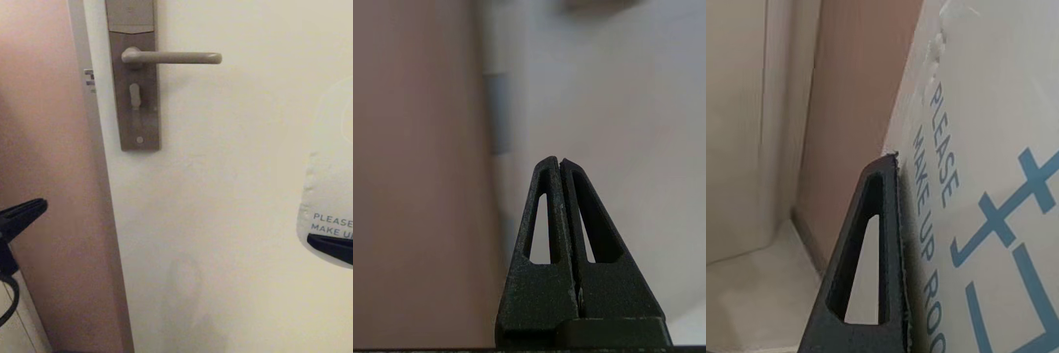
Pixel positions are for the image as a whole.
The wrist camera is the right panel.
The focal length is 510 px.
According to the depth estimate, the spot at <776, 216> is 111 centimetres from the camera.
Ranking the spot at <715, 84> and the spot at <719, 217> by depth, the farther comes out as the spot at <719, 217>.
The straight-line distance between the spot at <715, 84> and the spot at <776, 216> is 39 centimetres.
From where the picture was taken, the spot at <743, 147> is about 92 centimetres away.
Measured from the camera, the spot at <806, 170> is 106 centimetres away.
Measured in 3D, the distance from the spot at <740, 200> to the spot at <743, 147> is 14 centimetres.
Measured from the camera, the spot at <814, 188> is 104 centimetres away.
